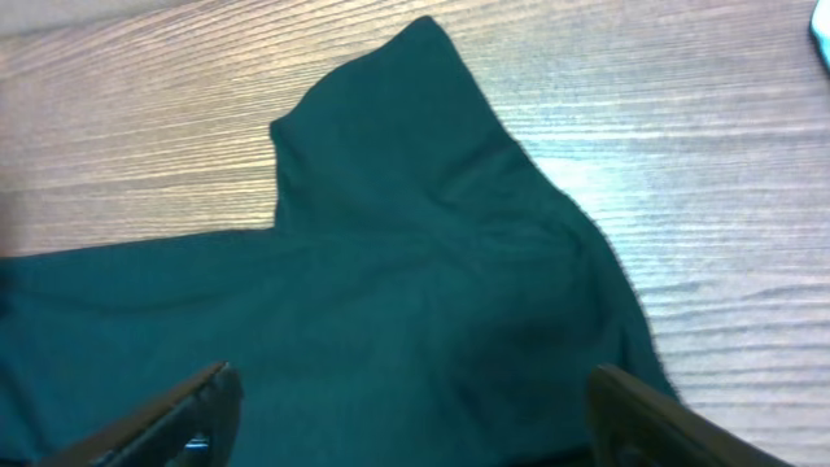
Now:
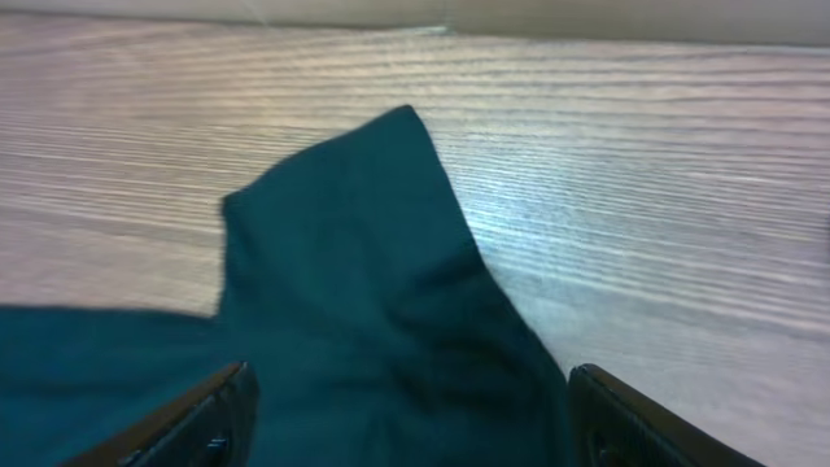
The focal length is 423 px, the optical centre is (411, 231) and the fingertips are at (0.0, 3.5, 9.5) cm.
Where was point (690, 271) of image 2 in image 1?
[676, 105]
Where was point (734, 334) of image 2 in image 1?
[730, 151]
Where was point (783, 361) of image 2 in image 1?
[781, 164]
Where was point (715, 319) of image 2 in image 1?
[708, 142]
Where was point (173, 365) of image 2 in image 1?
[243, 277]
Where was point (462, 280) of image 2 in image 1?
[492, 157]
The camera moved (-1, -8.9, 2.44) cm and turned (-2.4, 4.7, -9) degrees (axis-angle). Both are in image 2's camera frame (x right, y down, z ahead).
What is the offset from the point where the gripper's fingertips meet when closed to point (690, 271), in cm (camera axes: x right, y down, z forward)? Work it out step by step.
Same point in image 1: (676, 105)
Lens distortion: small
Corrected for the turn = (676, 105) rotated by (2.4, -4.7, 9) degrees = (649, 131)
Parallax in y = 131 - 271 = -140 px
Pixels from centre = 131 - 231 = -100 px
Depth = (focal length · move down - pixels from centre · move ahead) / parallax = (423 · (-8.9) - (-100) · 2.44) / (-140) = (-3764.7 - (-244)) / (-140) = -3520.7 / (-140) = 25.1 cm
Right of the camera ≈ 16.8 cm
Down from the camera ≈ 2.4 cm
From the fingertips = (right, down, depth) - fingertips = (16.8, 2.4, 25.1) - (0.0, 3.5, 9.5) = (16.8, -1.1, 15.6) cm
Would closing now pinch that exact spot? no
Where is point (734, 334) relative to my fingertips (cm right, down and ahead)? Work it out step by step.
Same point in image 1: (730, 151)
Lens distortion: small
Corrected for the turn = (730, 151) rotated by (2.4, -4.7, 9) degrees = (690, 184)
Parallax in y = 184 - 334 = -150 px
Pixels from centre = 184 - 231 = -47 px
Depth = (focal length · move down - pixels from centre · move ahead) / parallax = (423 · (-8.9) - (-47) · 2.44) / (-150) = (-3764.7 - (-114.68)) / (-150) = -3650.02 / (-150) = 24.3 cm
Right of the camera ≈ 18.9 cm
Down from the camera ≈ 6.0 cm
From the fingertips = (right, down, depth) - fingertips = (18.9, 6.0, 24.3) - (0.0, 3.5, 9.5) = (18.9, 2.5, 14.8) cm
Would closing now pinch that exact spot? no
